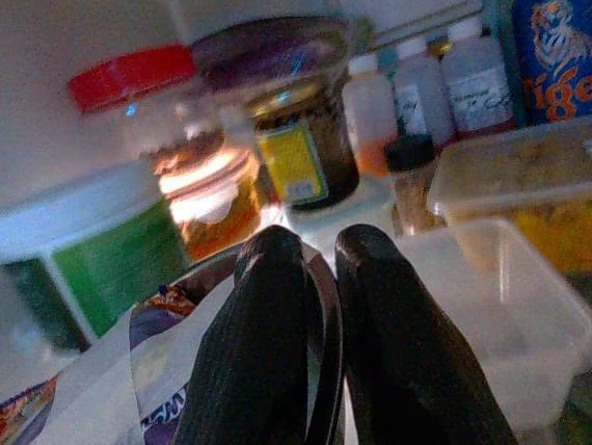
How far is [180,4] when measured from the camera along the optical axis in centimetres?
41.6

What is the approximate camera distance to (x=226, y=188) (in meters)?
0.284

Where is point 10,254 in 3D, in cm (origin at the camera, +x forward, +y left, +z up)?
(19.1, 13.2, -1.5)

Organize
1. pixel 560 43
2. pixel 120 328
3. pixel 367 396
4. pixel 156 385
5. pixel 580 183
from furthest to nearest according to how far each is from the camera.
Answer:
pixel 560 43 > pixel 580 183 > pixel 120 328 > pixel 156 385 > pixel 367 396

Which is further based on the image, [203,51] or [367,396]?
[203,51]

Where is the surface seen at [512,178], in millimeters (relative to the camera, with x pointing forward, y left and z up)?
(259, -134, 27)

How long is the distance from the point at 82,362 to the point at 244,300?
10.2cm

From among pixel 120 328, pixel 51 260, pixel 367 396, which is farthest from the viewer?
pixel 51 260

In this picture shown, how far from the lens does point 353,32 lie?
34.3cm

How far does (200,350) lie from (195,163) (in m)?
0.238

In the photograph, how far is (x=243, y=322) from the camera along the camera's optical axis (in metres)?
0.064

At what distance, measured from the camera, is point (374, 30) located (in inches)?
14.82

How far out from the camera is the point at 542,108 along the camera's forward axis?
1.068 feet

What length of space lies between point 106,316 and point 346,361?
157 millimetres

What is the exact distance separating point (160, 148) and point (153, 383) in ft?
0.800

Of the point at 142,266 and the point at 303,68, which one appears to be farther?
the point at 303,68

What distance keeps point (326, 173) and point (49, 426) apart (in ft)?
0.705

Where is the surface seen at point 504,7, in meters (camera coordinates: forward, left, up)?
(0.357, -0.179, 0.185)

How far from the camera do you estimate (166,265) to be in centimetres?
21.5

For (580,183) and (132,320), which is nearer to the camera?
(132,320)

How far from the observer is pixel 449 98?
1.122 feet

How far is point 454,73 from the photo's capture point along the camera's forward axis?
0.332 meters

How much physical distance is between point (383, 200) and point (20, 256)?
0.225m
